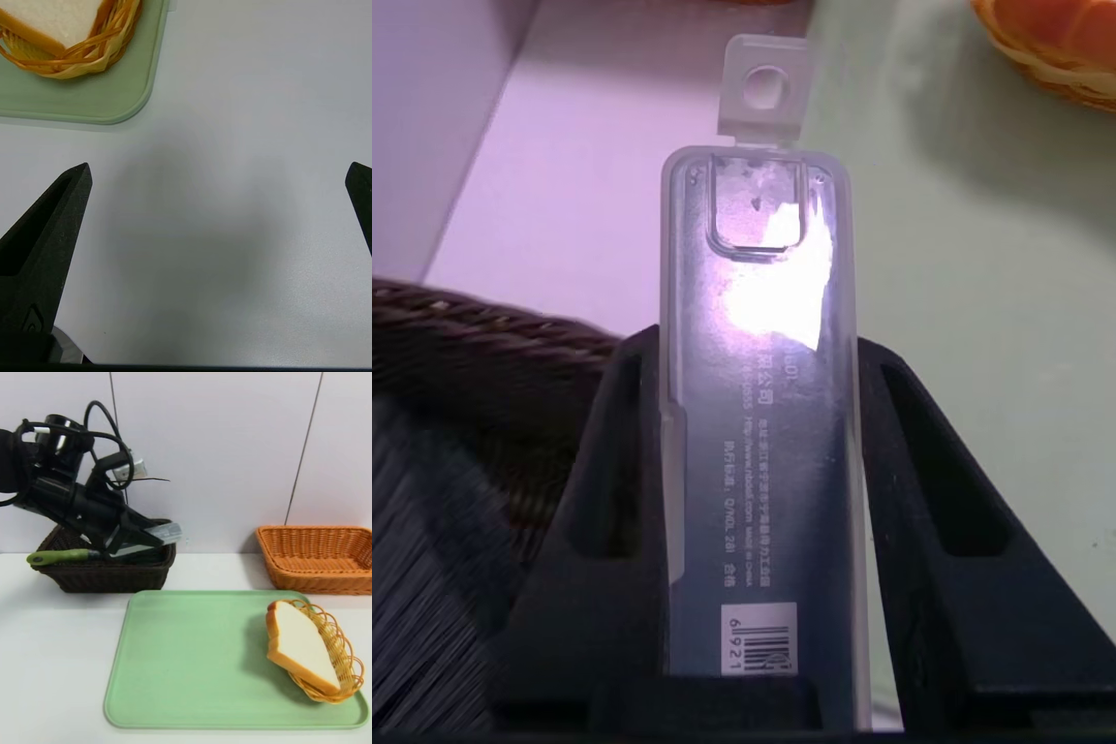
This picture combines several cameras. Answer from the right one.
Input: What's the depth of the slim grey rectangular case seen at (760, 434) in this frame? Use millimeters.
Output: 111
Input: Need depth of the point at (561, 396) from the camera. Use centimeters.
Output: 24.7
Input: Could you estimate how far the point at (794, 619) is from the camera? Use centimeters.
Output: 10.7
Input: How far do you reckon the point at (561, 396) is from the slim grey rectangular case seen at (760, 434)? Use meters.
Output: 0.154
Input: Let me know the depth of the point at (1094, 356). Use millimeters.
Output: 296
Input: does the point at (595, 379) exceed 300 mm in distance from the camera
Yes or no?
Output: no
